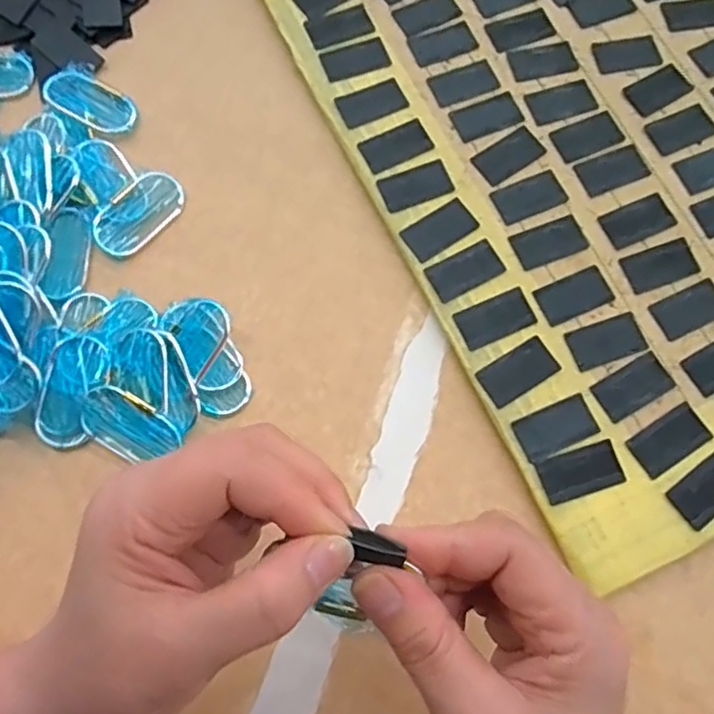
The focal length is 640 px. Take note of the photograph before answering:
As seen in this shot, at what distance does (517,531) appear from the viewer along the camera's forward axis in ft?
0.72

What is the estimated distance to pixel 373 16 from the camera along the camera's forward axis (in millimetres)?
425

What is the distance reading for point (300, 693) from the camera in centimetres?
30.2

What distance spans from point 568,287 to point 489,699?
235mm

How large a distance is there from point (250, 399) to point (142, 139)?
0.605ft

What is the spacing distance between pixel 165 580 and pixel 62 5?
1.311 ft

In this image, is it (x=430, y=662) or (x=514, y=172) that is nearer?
(x=430, y=662)

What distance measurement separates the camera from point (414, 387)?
352mm

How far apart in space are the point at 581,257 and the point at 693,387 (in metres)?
0.09

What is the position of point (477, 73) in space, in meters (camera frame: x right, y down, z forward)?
(0.078, -0.184, 0.413)

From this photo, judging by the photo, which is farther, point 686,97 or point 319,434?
point 686,97

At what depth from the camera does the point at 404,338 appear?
0.36m

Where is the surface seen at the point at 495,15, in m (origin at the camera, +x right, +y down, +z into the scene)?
(0.093, -0.229, 0.428)

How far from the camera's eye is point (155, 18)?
0.43m

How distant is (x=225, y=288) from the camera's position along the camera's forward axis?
0.37 metres

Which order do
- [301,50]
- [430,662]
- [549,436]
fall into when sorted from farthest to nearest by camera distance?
1. [301,50]
2. [549,436]
3. [430,662]

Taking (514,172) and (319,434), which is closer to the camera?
(319,434)

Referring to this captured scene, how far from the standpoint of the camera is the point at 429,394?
351 mm

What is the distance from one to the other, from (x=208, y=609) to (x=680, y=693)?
24.8cm

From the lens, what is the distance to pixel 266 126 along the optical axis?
1.328 feet

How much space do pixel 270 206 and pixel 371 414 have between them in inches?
5.64

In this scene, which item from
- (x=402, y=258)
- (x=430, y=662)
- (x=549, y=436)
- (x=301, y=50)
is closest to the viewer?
(x=430, y=662)

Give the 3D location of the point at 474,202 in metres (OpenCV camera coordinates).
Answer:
(0.070, -0.092, 0.380)
